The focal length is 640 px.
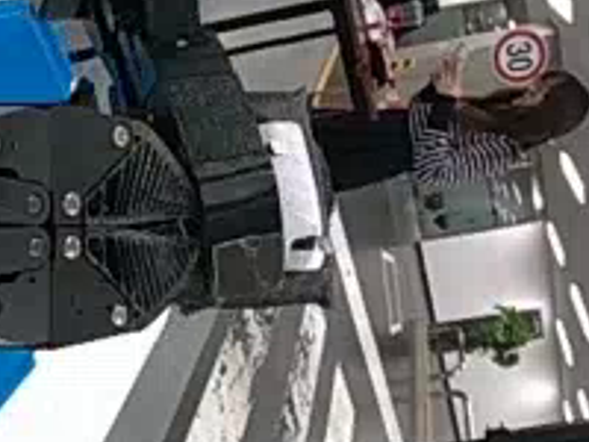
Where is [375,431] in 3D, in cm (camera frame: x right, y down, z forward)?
(70.8, 182.0, 547.3)

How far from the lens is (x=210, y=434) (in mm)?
2617

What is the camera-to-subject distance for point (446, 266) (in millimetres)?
6951

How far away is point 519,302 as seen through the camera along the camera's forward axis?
665.8cm

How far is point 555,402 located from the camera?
6381mm

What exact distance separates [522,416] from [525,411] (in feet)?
0.230

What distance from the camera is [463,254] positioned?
686.5cm

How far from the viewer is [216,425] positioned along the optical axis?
2.686 meters

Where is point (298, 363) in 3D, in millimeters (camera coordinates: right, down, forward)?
(40, 854, 3864)

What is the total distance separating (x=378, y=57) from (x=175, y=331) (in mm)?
1312

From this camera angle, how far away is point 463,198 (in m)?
6.970

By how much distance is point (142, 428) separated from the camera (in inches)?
86.82

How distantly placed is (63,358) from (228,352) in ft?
7.686

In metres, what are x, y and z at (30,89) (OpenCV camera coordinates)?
(-0.225, -0.114, 0.599)

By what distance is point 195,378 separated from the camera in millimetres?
2622

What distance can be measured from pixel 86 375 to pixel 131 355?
9.3 cm
